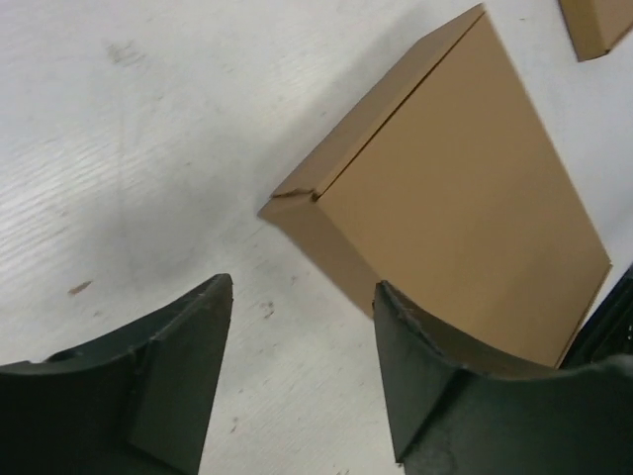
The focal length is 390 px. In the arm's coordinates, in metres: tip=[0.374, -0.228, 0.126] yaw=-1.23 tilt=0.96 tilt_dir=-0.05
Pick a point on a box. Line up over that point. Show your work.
Box: at (438, 193)
Where the gripper would land: (225, 265)
Error right in the picture ≈ 0.117 m
Error up in the picture ≈ 0.046 m
Picture right, in the arm's axes = (cos(yaw), sin(yaw)) = (cos(-1.23), sin(-1.23)) = (0.334, -0.942)
Picture up, in the arm's axes = (-sin(yaw), cos(yaw)) = (0.942, 0.334)
Move = error right × picture right + error up × picture up = 0.117 × (0.334, -0.942) + 0.046 × (0.942, 0.334) = (0.082, -0.095) m
Goal = tip + move = (0.374, -0.228) + (0.082, -0.095) = (0.456, -0.323) m
Distance to move = √(0.082² + (-0.095)²) = 0.125 m
Lined up already (within 0.02 m)? 0.125 ≥ 0.02, so no
